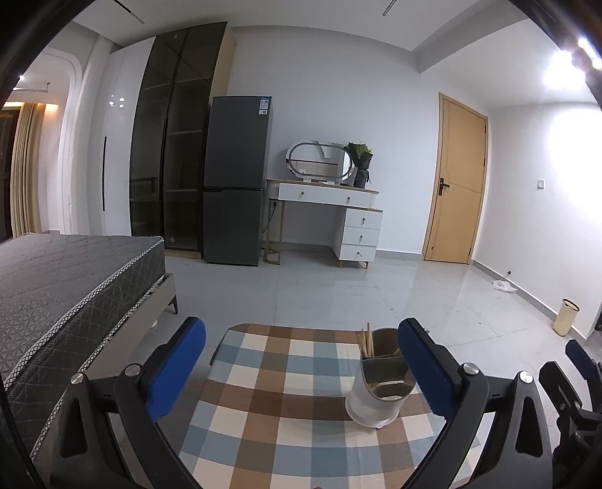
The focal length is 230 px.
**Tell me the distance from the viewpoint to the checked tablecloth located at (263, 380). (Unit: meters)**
0.45 meters

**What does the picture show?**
It shows robot arms with blue-padded grippers around a table with a checkered cloth, in a room with a bed, a dark fridge, a vanity and a wooden door.

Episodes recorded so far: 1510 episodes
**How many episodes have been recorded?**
So far, 1510 episodes have been recorded.

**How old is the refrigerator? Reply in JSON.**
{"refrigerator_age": null, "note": "can't tell from the photo"}

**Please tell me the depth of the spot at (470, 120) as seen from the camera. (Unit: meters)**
1.98 meters

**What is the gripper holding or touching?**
The grippers don't appear to be holding anything.

